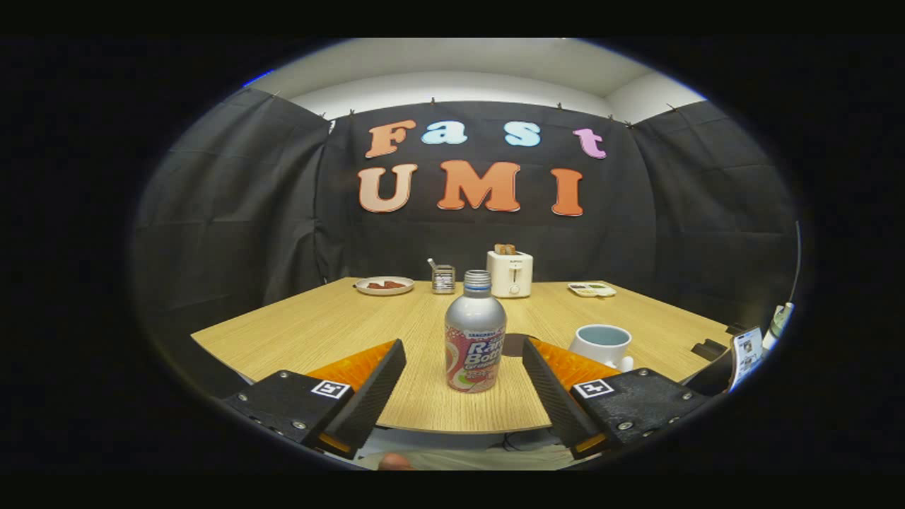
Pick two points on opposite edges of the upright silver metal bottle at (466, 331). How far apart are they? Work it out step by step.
True size ~ 6.1 cm
Edge pixels: (445, 331), (505, 331)
Apparent size = 505 - 445 = 60 px
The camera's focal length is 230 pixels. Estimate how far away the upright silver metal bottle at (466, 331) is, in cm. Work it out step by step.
Depth = focal length * true size / apparent size = 230 * 6.1 / 60 = 23.4 cm
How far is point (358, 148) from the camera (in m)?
0.930
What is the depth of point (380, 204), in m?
0.952
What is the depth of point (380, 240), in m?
0.974
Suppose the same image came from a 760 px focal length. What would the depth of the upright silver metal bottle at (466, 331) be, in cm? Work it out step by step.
Depth = focal length * true size / apparent size = 760 * 6.1 / 60 = 77.3 cm
